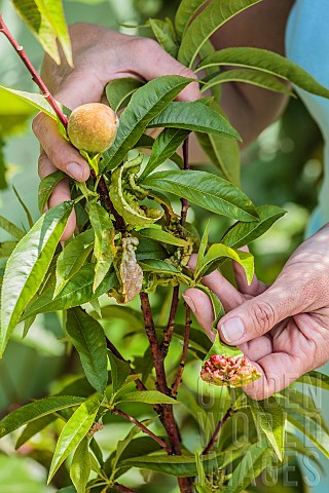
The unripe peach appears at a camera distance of 80.3 cm.
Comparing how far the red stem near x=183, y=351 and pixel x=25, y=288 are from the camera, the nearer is pixel x=25, y=288.
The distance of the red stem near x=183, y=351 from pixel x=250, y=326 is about 6.0 cm.
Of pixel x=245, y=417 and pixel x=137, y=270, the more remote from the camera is pixel x=245, y=417.
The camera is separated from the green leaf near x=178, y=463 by 93.9 cm.
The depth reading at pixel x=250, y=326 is 91.1 cm.
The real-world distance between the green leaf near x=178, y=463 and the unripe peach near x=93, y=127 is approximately 30.3 cm.
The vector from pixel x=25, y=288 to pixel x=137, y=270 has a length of 10.5 cm.
